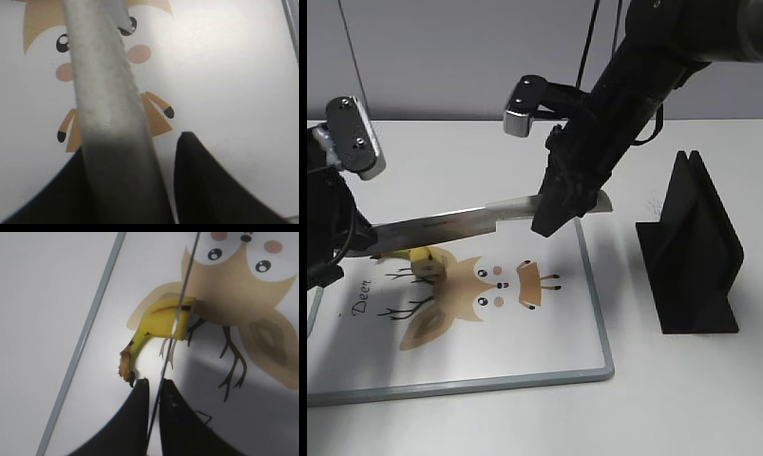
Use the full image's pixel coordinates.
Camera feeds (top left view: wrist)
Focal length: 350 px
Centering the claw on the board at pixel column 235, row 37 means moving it 5.5 cm right and 1.7 cm up.
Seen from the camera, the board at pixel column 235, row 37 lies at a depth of 19.7 cm.
